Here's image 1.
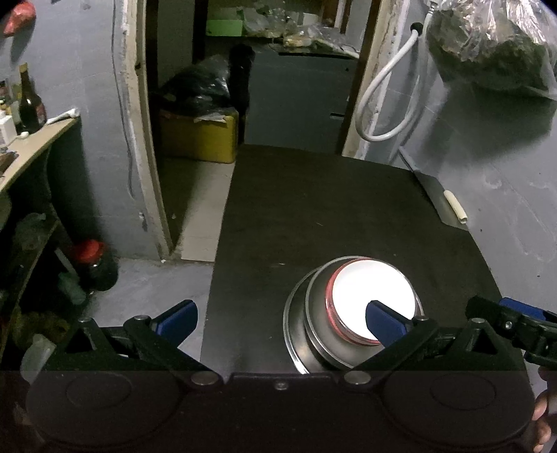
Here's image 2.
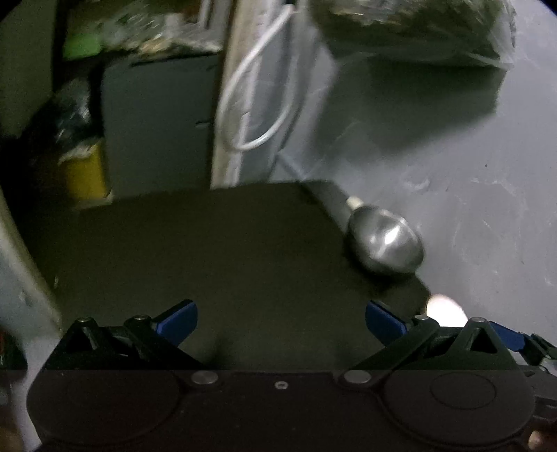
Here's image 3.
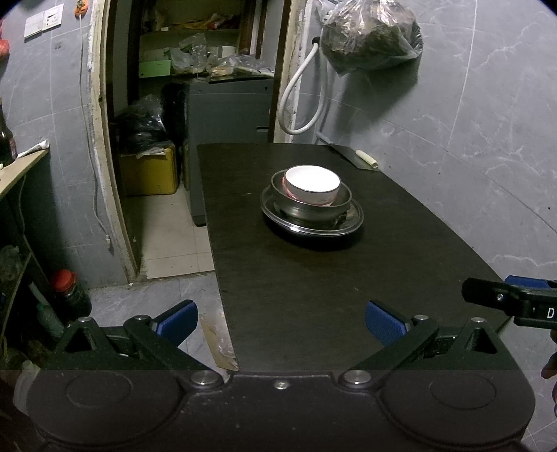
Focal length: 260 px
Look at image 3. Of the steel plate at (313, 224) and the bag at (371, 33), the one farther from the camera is the bag.
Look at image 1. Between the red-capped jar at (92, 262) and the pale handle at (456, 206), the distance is 126.8cm.
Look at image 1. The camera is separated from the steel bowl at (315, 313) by 22.2cm.
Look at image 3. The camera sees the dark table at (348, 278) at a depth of 32.8cm.
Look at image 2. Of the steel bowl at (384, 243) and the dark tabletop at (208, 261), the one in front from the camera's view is the dark tabletop.
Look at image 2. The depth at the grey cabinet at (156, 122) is 82.8cm.
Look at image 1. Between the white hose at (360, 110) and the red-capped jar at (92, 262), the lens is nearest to the white hose.
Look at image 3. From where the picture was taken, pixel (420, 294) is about 31.4cm away.
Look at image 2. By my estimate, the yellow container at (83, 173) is 115.5cm from the camera.
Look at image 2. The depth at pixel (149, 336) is 8.0cm.
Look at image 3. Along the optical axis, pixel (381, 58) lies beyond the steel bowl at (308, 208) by 12.8cm.
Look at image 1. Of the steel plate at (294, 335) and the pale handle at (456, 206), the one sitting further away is the pale handle.
